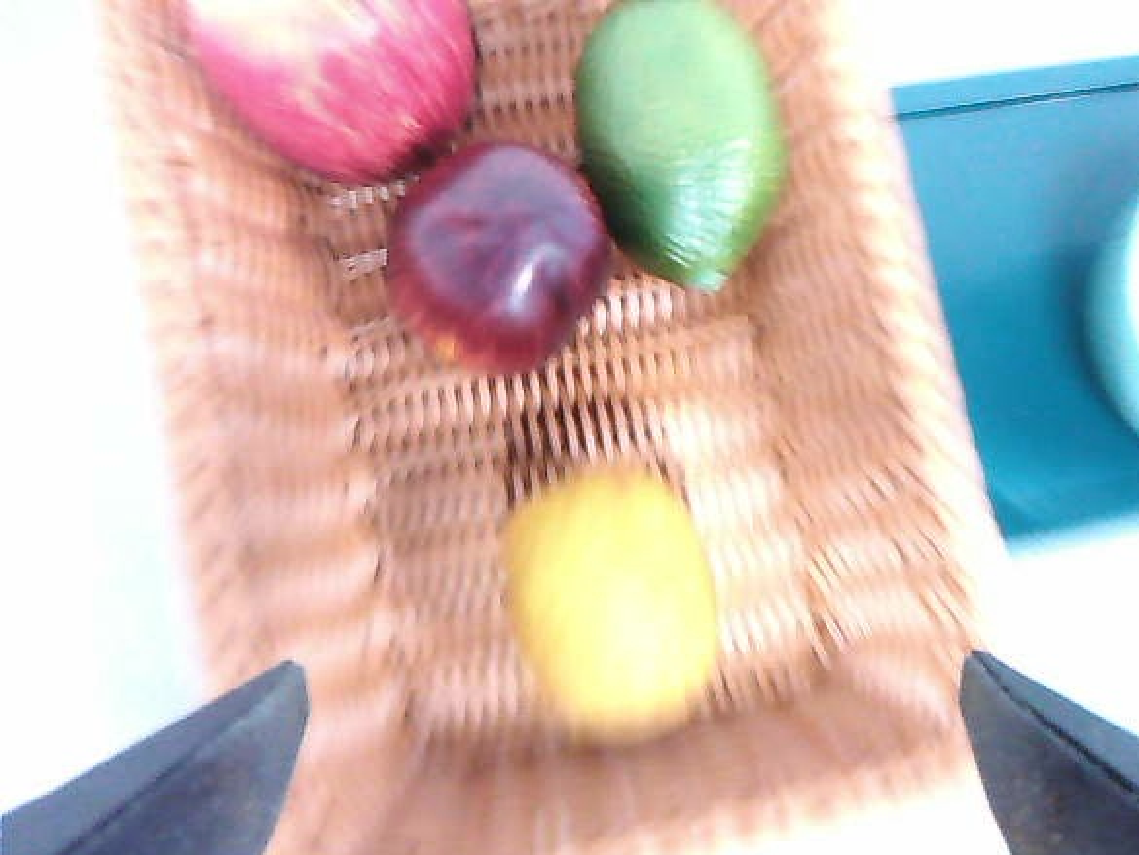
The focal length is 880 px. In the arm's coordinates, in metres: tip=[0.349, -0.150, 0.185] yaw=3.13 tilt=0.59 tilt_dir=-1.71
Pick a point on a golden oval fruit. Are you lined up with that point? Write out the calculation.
Golden oval fruit: pixel (682, 137)
Where the gripper would land: (609, 676)
Offset right in the picture ≈ 0.017 m
Offset up in the picture ≈ 0.135 m
Picture right, in the arm's axes = (cos(yaw), sin(yaw)) = (cos(3.13), sin(3.13)) = (-1.000, 0.012)
Picture up, in the arm's axes = (-sin(yaw), cos(yaw)) = (-0.012, -1.000)
Move = offset right × picture right + offset up × picture up = 0.017 × (-1.000, 0.012) + 0.135 × (-0.012, -1.000) = (-0.019, -0.135) m
New position = tip + move = (0.349, -0.150) + (-0.019, -0.135) = (0.330, -0.285) m
Length of the move = √((-0.019)² + (-0.135)²) = 0.136 m
Lined up (within 0.02 m)? 0.136 ≥ 0.02, so no
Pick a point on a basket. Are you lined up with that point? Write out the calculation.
Basket: pixel (859, 507)
Where the gripper would land: (609, 676)
Offset right in the picture ≈ 0.071 m
Offset up in the picture ≈ 0.046 m
Picture right, in the arm's axes = (cos(yaw), sin(yaw)) = (cos(3.13), sin(3.13)) = (-1.000, 0.012)
Picture up, in the arm's axes = (-sin(yaw), cos(yaw)) = (-0.012, -1.000)
Move = offset right × picture right + offset up × picture up = 0.071 × (-1.000, 0.012) + 0.046 × (-0.012, -1.000) = (-0.072, -0.045) m
New position = tip + move = (0.349, -0.150) + (-0.072, -0.045) = (0.277, -0.195) m
Length of the move = √((-0.072)² + (-0.045)²) = 0.085 m
Lined up (within 0.02 m)? 0.085 ≥ 0.02, so no
